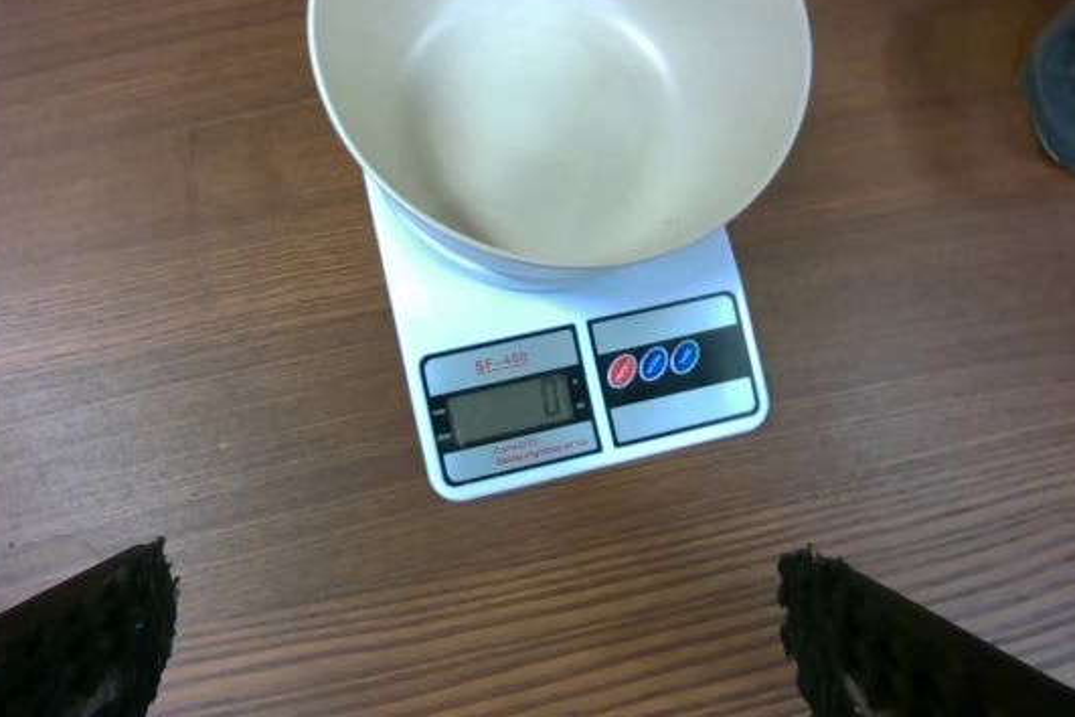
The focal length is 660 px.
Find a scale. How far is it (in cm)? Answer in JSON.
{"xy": [580, 379], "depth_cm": 27.9}
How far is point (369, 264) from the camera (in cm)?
30.1
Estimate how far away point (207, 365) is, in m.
0.288
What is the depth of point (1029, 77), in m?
0.331
